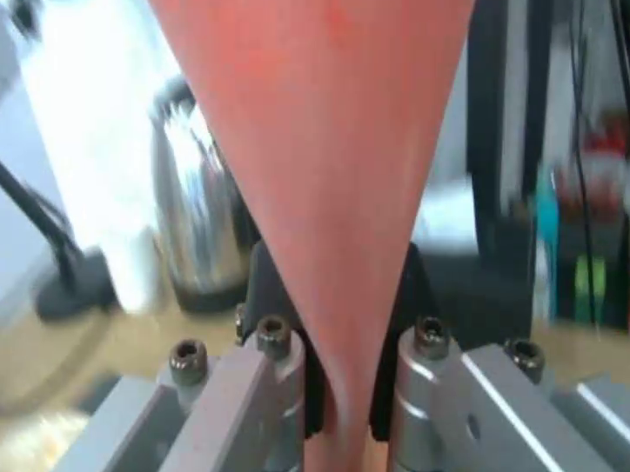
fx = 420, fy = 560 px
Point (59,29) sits 55 cm from the camera.
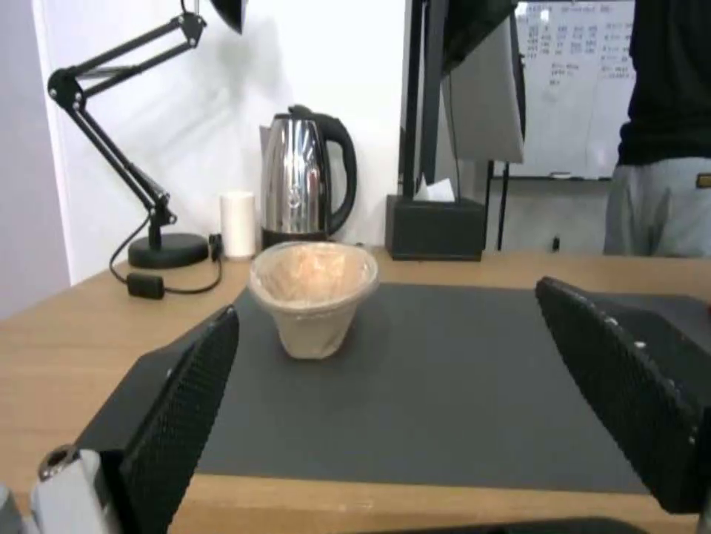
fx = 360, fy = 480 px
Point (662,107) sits 106 cm from the camera.
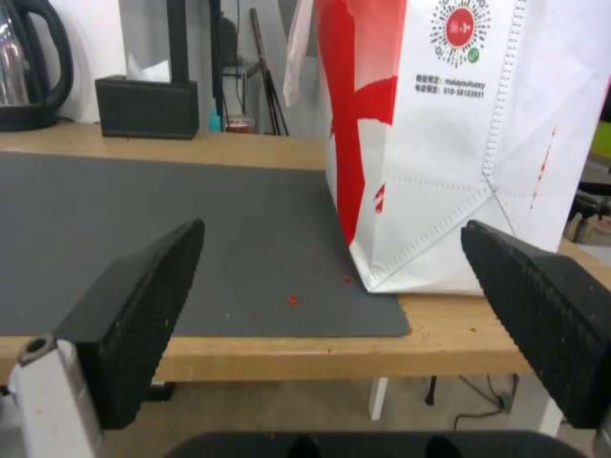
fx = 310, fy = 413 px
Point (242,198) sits 49 cm from the camera.
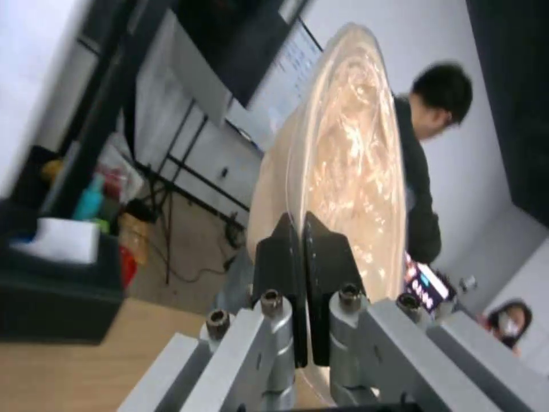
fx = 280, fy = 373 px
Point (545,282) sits 380 cm from the camera.
